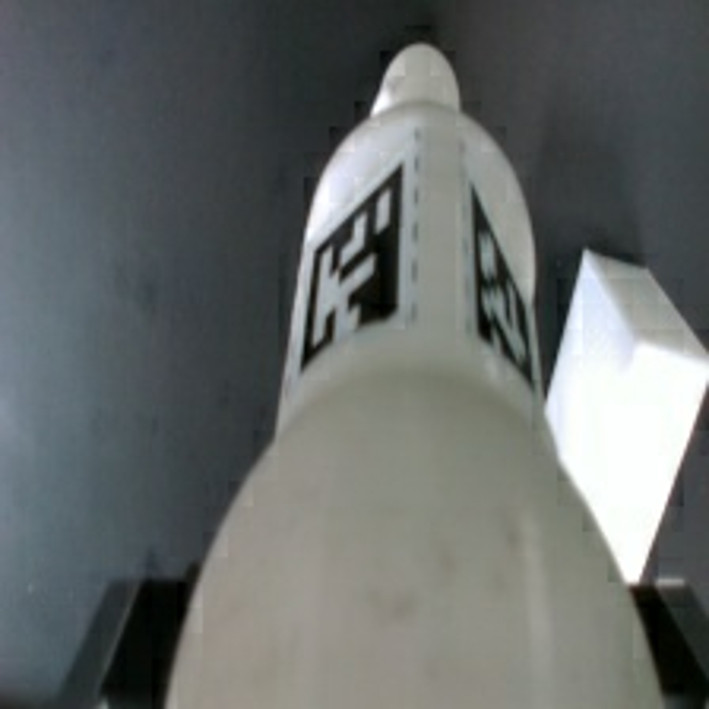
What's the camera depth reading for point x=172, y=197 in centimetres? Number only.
13.6

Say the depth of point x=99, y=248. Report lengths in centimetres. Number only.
13.8

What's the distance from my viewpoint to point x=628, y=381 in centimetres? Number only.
12.3

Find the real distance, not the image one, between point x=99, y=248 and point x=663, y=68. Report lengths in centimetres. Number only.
15.5

